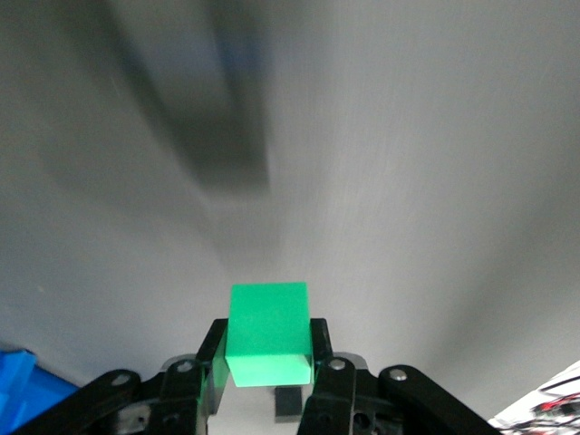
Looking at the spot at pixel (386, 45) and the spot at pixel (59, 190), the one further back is the spot at pixel (59, 190).
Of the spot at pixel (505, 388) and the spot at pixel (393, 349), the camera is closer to the spot at pixel (393, 349).
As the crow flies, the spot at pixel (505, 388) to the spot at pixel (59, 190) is 59.4 cm.
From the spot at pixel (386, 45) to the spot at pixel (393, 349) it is 31.6 cm.
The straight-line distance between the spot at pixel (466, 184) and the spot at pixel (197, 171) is 15.3 cm.
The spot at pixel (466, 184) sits 20.4 cm from the camera.
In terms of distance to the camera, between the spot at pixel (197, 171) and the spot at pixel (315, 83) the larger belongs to the spot at pixel (197, 171).
